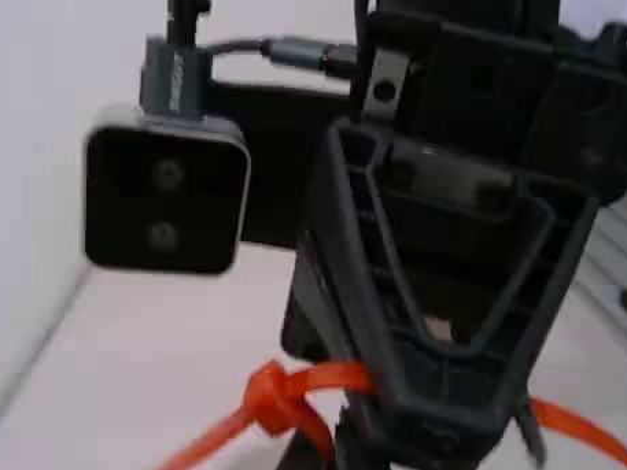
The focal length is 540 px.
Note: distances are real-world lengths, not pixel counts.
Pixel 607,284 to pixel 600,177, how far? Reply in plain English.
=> Taking depth into account, pixel 607,284 and pixel 600,177 are 20.2 inches apart.
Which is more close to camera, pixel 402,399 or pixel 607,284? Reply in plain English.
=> Measured from the camera, the closer of pixel 402,399 and pixel 607,284 is pixel 402,399.
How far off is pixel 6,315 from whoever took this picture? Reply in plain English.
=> In camera coordinates, pixel 6,315 has a depth of 27.5 inches.
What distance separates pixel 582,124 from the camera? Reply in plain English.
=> In camera coordinates, pixel 582,124 has a depth of 4.8 inches.
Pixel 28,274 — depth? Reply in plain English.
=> Measured from the camera, pixel 28,274 is 30.4 inches away.
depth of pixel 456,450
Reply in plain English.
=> Along the camera's viewing axis, pixel 456,450 is 2.7 inches out.
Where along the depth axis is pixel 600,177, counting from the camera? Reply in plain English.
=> Seen from the camera, pixel 600,177 lies at a depth of 4.9 inches.
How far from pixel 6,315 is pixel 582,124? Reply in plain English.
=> The vector from pixel 582,124 to pixel 6,315 has a length of 29.5 inches.
